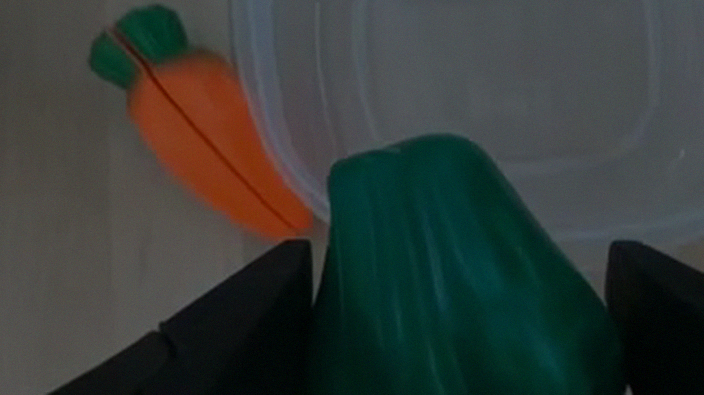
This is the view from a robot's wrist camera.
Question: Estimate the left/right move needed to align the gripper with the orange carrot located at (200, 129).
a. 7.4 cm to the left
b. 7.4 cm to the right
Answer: a

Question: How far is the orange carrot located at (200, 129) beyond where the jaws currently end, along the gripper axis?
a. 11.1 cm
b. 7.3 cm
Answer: a

